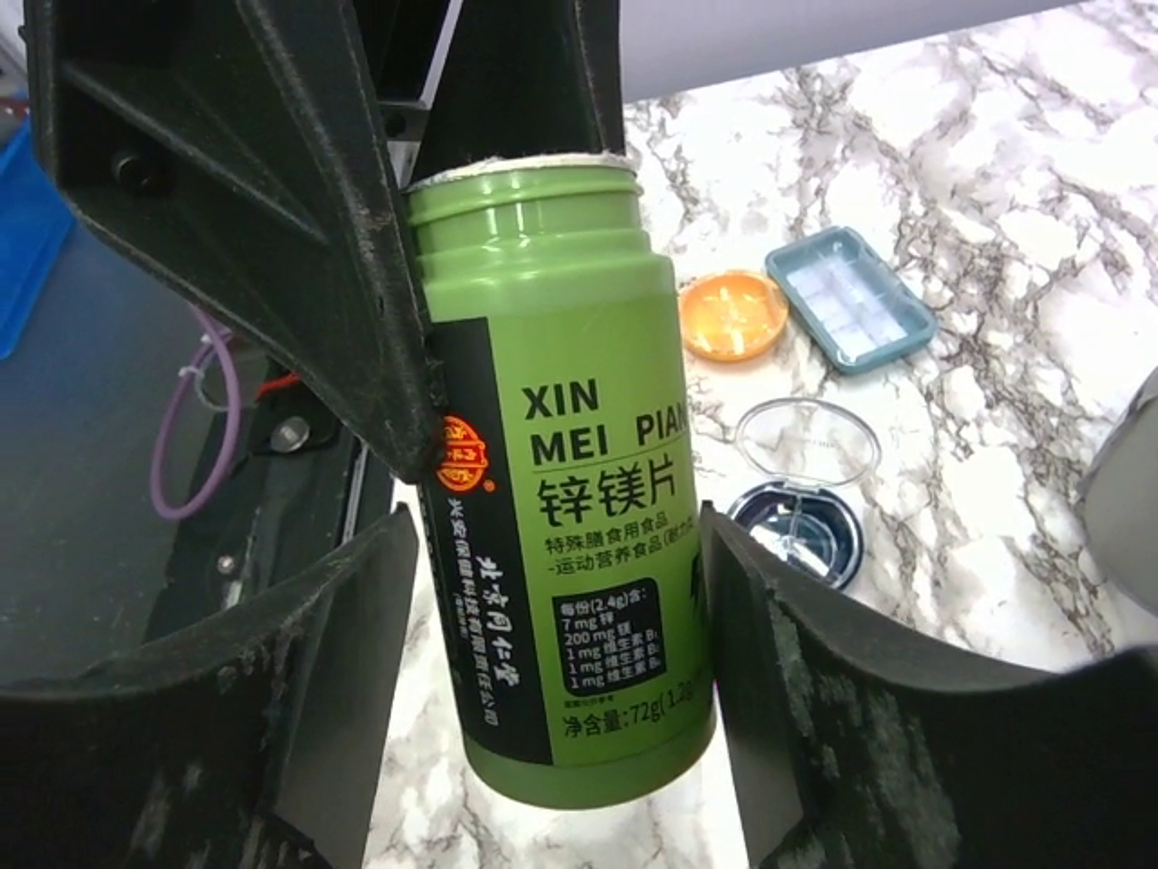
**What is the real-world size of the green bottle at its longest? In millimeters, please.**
Roughly 102 millimeters at its longest.

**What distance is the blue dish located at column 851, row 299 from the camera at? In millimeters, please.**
Maybe 472 millimeters.

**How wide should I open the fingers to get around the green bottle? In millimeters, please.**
roughly 44 millimeters

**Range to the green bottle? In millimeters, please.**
Roughly 105 millimeters.

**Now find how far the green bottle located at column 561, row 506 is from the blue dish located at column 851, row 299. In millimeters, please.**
Best guess: 422 millimeters.

